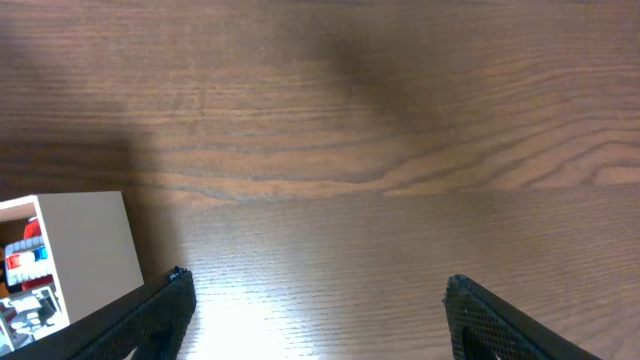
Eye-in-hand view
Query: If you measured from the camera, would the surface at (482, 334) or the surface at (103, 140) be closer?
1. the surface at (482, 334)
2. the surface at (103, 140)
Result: 1
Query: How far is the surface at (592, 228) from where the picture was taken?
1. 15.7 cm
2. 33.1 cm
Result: 2
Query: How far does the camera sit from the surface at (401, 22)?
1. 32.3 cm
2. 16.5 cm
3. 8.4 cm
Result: 1
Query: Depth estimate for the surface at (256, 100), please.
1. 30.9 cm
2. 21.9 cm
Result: 1
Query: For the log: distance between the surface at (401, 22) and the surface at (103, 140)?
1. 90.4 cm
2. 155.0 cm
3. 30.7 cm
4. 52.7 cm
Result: 3
